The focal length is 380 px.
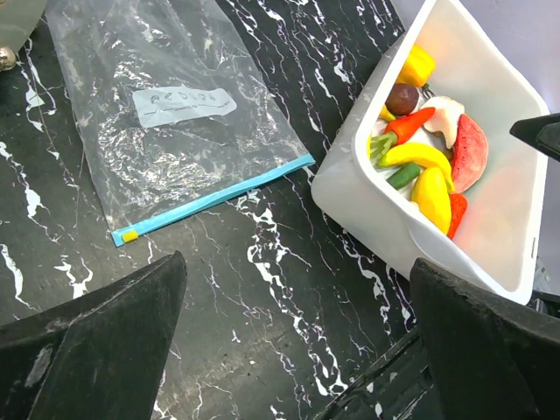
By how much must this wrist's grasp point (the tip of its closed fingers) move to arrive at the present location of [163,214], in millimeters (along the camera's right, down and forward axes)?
(-132, -15, 268)

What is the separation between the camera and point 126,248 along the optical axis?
1.296ft

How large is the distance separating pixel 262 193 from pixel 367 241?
0.525ft

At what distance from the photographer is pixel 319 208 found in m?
0.527

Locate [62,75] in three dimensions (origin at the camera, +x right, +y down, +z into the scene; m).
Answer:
(-0.231, -0.143, 0.414)

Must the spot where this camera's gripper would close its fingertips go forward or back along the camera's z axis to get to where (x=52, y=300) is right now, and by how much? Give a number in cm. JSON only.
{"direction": "forward", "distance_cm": 20.3}

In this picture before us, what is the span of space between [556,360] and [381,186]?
1.123 feet

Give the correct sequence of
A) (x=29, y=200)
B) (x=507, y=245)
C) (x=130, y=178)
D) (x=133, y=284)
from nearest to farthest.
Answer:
(x=133, y=284), (x=29, y=200), (x=130, y=178), (x=507, y=245)

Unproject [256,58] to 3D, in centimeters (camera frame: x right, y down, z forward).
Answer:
(-3.3, -21.9, 54.9)

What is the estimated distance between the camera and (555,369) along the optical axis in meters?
0.058

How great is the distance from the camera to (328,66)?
0.617 m

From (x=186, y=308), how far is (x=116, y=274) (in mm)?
79

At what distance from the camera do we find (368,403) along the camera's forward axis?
0.478 meters

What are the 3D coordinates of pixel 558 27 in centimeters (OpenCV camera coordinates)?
(46.6, -30.5, 60.2)

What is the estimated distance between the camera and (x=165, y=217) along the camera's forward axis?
0.417 m

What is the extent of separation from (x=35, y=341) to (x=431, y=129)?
711 mm

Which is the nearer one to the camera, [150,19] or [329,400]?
[329,400]

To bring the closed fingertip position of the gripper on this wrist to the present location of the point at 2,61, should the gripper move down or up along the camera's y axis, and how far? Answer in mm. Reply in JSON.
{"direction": "up", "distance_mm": 147}

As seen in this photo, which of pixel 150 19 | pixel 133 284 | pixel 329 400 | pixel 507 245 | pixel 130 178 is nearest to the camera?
pixel 133 284

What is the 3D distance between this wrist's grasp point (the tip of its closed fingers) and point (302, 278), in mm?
341

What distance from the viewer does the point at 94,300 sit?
97mm

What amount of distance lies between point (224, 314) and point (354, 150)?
229 millimetres

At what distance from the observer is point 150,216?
0.411 m

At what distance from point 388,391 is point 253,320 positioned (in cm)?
22.0

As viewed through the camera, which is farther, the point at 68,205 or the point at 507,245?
the point at 507,245

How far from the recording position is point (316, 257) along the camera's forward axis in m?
0.501

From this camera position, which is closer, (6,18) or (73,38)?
(6,18)
